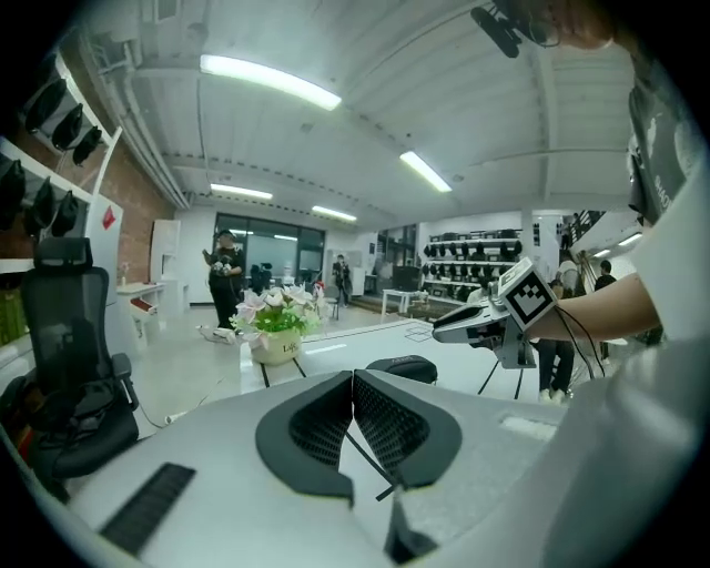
Prompt: Estimate depth: the point at (308, 274). Roughly is fine.
Response: It's 5.0 meters away.

Prompt: From the camera, how far is the point at (263, 186)? Roughly is fine.
Response: It's about 3.1 meters away.

Prompt: Roughly how far is the point at (247, 367) from the case @ (402, 367) in the actual scene? Roughly is fine.
Response: I get 0.3 meters.

Prompt: Is the camera more than 1.1 meters away from the point at (484, 195)?
Response: Yes

Prompt: What is the Euclidean distance between the point at (273, 201) and the point at (308, 274)? Roughly is fine.
Response: Straight line: 2.3 meters.

Prompt: How far from the camera would you say the case @ (402, 367) is? Roughly is fine.
Response: Approximately 0.3 meters.

Prompt: Is the point at (273, 201) further back in the scene than the point at (447, 275)?
Response: Yes

